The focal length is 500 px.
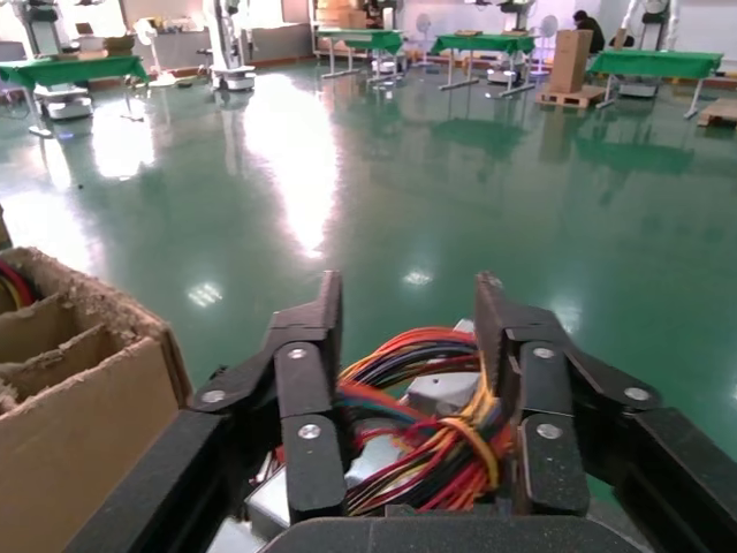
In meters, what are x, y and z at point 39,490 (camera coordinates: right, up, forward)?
(-0.218, -0.141, 0.331)

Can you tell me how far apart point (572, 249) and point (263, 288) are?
178.7cm

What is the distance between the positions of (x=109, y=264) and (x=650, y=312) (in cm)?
276.2

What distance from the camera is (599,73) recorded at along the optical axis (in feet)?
22.291

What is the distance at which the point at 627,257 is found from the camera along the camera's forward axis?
2.835m

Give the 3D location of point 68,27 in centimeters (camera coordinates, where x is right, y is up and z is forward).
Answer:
(-340.5, 283.1, 573.9)

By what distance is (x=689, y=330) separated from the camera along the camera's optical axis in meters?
2.213

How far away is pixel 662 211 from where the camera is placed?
3476 mm

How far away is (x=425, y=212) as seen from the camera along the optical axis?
3426 mm

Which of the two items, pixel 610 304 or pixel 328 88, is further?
pixel 328 88

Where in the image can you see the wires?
[425,439]

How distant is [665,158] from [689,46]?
342.4cm

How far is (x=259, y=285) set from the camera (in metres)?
2.555

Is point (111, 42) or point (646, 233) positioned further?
point (111, 42)

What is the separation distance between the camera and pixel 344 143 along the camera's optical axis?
5.005 meters

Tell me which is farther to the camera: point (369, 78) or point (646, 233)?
point (369, 78)

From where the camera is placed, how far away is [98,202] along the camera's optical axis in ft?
11.678

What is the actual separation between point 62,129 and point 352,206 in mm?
3838
